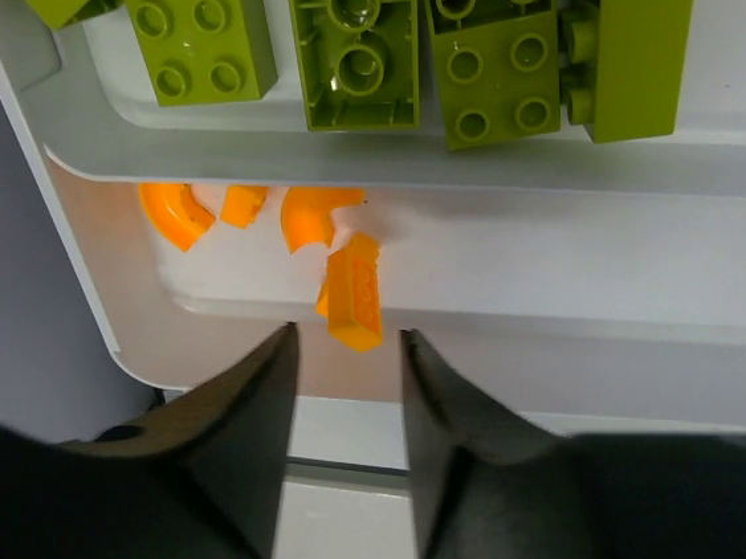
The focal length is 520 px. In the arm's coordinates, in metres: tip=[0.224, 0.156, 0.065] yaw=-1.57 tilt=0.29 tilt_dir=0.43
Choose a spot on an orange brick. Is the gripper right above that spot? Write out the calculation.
Orange brick: pixel (351, 301)
Going straight down, the gripper lands at: (365, 268)
Error right in the picture ~ -0.002 m
Error up in the picture ~ -0.004 m
Picture right, in the arm's axes = (cos(yaw), sin(yaw)) = (cos(-1.57), sin(-1.57)) = (0.001, -1.000)
Picture up, in the arm's axes = (-sin(yaw), cos(yaw)) = (1.000, 0.001)
Move = error right * picture right + error up * picture up = -0.002 * (0.001, -1.000) + (-0.004) * (1.000, 0.001) = (-0.004, 0.002) m
Target = tip + move = (0.224, 0.156) + (-0.004, 0.002) = (0.220, 0.158) m
Distance to move = sqrt((-0.004)**2 + 0.002**2) = 0.004 m
Lined up (within 0.02 m)? 0.004 < 0.02, so yes
